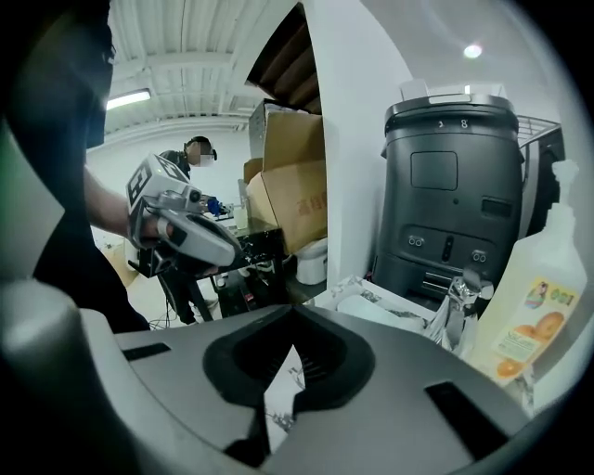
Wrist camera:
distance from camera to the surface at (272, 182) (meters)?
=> About 0.663 meters from the camera.
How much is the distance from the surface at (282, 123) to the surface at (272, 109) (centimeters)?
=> They're about 106.8 centimeters apart.
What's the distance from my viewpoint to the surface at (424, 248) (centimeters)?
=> 39.2 centimeters from the camera.
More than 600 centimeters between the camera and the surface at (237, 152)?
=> Nope.
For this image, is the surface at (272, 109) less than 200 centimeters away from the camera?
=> Yep.
